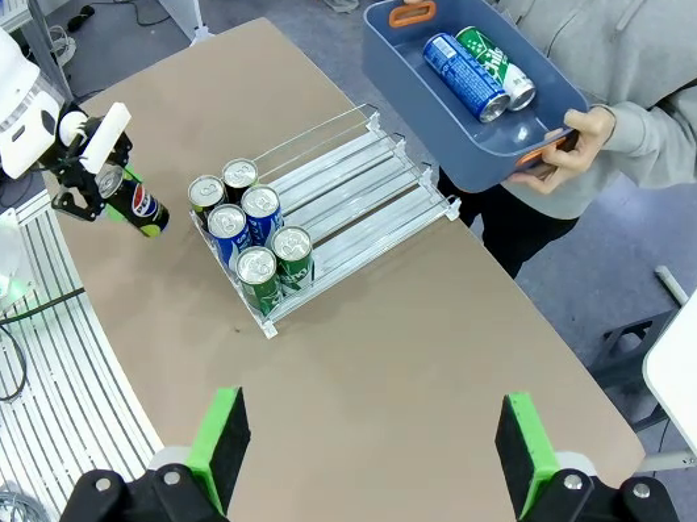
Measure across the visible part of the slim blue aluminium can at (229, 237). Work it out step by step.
True span ≈ 4.7 cm
Edges: (214, 241), (249, 233)
Apparent span = √((249 - 214)² + (241 - 233)²) = 36 px
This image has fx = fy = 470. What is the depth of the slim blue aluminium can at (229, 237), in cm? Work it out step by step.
Distance from the camera = focal length × true span / apparent span = 470 × 4.7 / 36 = 61.4 cm
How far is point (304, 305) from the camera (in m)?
0.711
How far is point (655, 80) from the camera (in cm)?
50.2
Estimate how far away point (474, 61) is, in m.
0.589
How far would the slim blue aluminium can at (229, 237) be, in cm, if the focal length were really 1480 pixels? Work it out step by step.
Distance from the camera = focal length × true span / apparent span = 1480 × 4.7 / 36 = 193.2 cm
